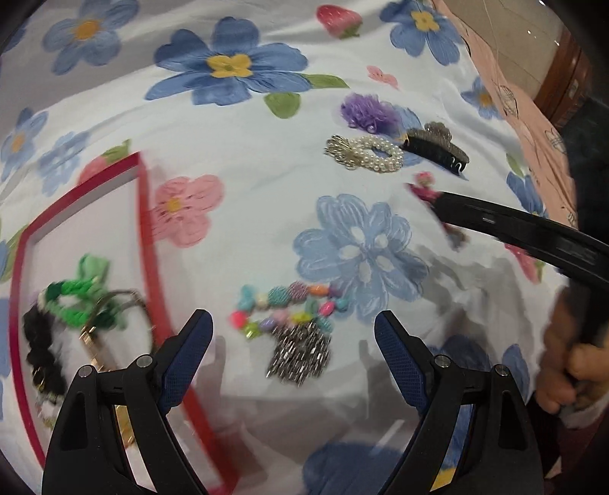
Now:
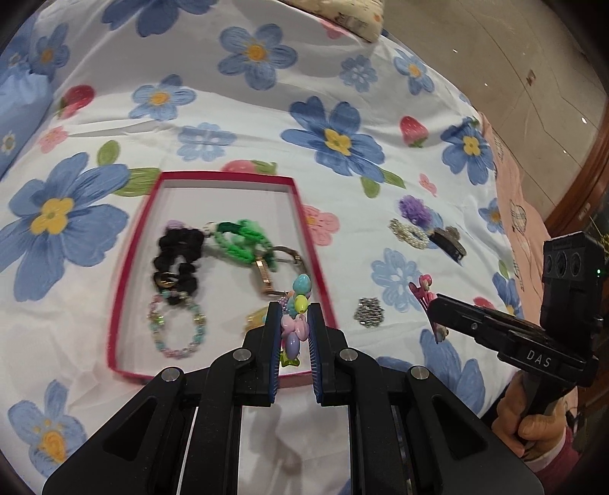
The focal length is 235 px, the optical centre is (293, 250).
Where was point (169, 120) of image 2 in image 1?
[28, 161]
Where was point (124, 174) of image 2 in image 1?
[4, 251]
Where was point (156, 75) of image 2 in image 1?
[10, 123]
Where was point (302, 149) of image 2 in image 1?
[173, 98]
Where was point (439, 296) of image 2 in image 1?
moved
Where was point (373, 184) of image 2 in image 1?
[289, 97]
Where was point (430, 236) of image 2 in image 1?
[404, 145]
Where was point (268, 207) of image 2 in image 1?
[117, 213]
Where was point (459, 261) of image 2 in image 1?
[460, 173]
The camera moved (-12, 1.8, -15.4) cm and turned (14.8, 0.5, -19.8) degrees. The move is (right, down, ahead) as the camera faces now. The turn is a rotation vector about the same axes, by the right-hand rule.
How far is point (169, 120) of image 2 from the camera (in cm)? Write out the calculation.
In image 1: (28, 161)
Lens distortion: too large to triangulate
Estimated depth ≈ 36.0 cm
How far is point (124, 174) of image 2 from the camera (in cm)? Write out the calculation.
In image 1: (4, 251)
Lens distortion: too large to triangulate
Estimated depth ≈ 28.8 cm
